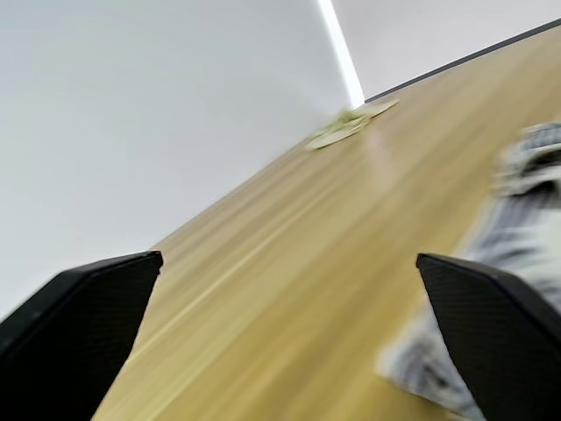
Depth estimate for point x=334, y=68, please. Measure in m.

Depth: 0.835m.

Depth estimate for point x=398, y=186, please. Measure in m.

Depth: 0.307m.

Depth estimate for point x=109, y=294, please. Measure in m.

Depth: 0.070m.

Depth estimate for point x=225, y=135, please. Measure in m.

Depth: 0.664m.

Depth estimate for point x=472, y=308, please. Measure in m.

Depth: 0.071m.

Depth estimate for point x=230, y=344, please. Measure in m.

Depth: 0.227m.

